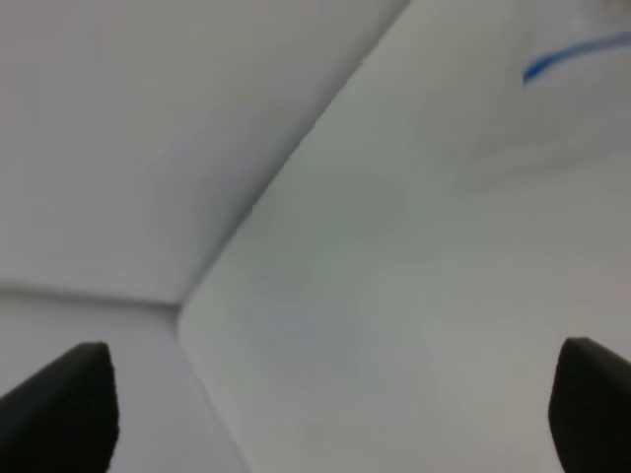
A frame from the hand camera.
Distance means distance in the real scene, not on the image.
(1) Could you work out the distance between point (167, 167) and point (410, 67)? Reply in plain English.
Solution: Straight-line distance, point (167, 167) to point (410, 67): 23.8 centimeters.
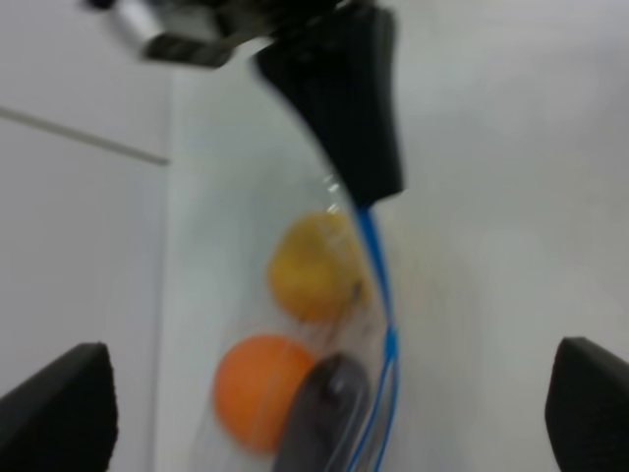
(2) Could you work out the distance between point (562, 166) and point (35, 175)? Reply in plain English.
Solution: Straight-line distance, point (562, 166) to point (35, 175): 35.5 centimeters.
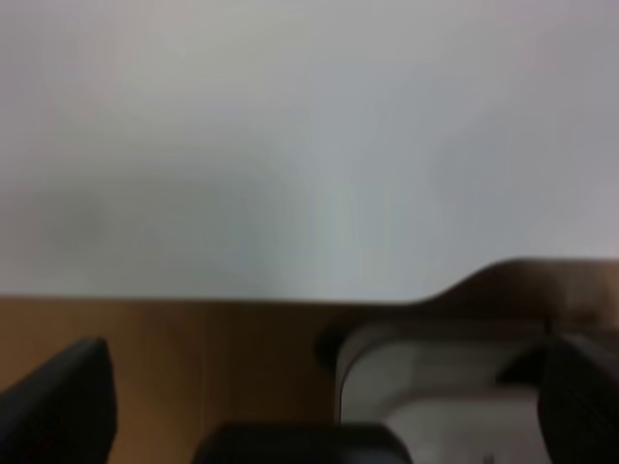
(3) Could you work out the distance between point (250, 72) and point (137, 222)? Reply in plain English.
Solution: Straight-line distance, point (250, 72) to point (137, 222): 6.8 centimeters.
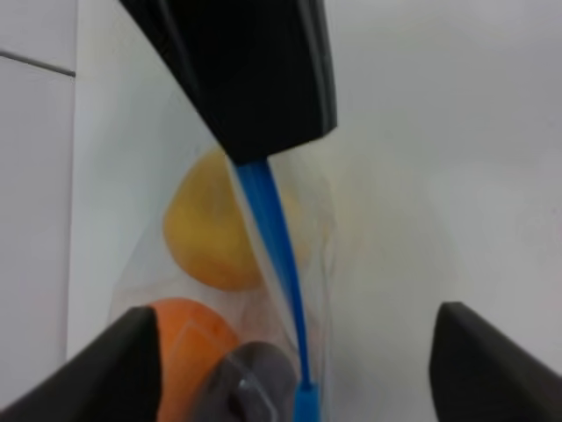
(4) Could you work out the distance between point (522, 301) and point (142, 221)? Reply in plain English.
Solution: Straight-line distance, point (522, 301) to point (142, 221): 22.1 centimeters.
